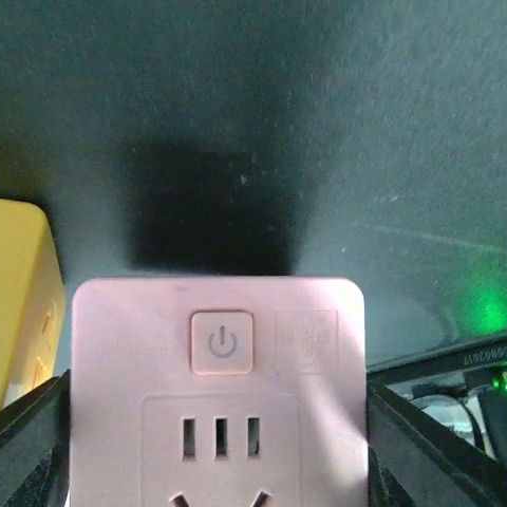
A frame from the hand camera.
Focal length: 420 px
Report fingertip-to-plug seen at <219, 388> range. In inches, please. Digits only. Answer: 0.4
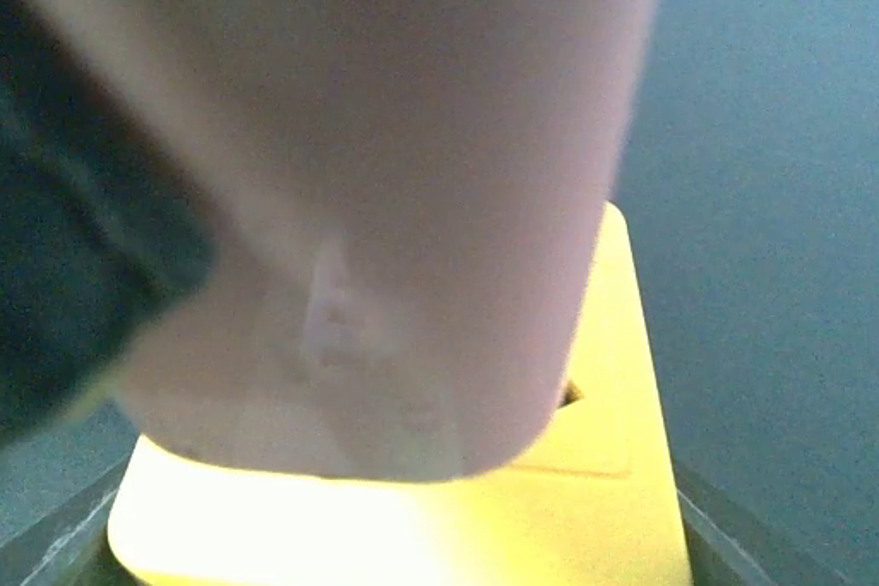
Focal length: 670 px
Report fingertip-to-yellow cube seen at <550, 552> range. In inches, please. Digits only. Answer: 1.4
